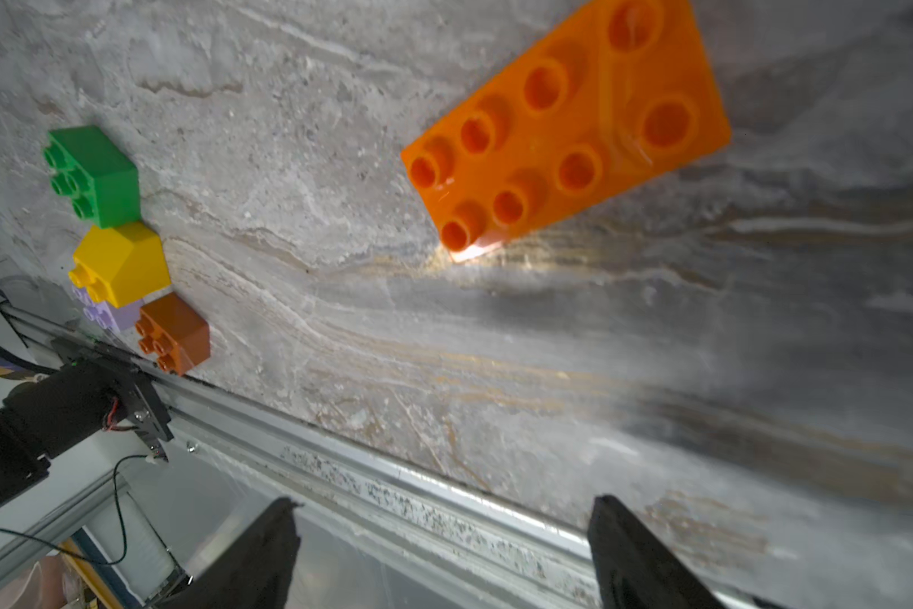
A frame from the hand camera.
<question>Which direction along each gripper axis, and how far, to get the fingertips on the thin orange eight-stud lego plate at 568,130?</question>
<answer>You'd move 2.3 cm to the right, 8.3 cm up and 1.9 cm forward.</answer>
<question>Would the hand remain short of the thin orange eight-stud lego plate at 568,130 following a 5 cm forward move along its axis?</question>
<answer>no</answer>
